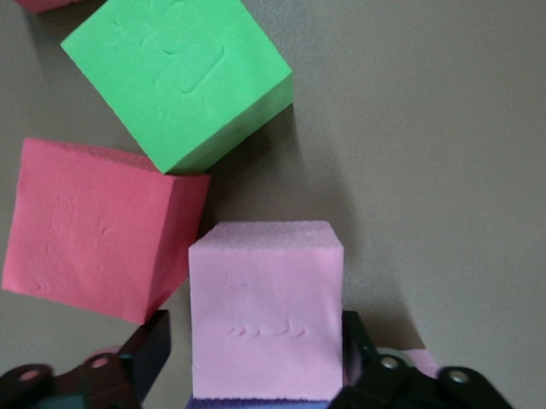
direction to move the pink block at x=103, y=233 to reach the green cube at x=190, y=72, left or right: right
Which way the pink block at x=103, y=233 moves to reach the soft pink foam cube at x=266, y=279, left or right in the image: right.
